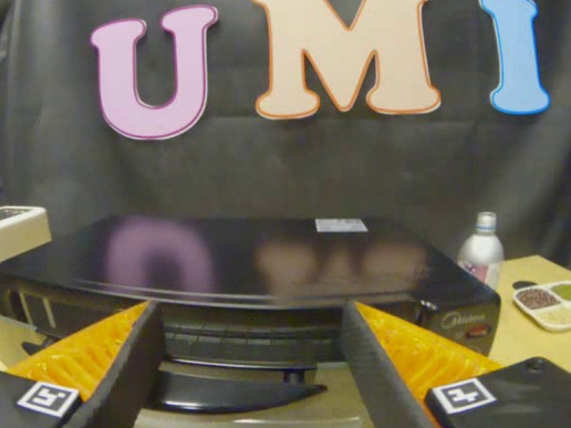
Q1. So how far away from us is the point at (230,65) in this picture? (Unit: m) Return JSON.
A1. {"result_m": 0.612}

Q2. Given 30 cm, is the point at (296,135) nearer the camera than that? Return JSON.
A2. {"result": false}

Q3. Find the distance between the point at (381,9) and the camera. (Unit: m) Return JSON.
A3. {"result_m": 0.557}

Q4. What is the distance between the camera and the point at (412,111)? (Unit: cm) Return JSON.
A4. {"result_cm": 61.2}

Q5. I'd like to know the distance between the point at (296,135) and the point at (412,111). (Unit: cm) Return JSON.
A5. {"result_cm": 22.3}

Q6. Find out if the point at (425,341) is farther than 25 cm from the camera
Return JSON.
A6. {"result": false}

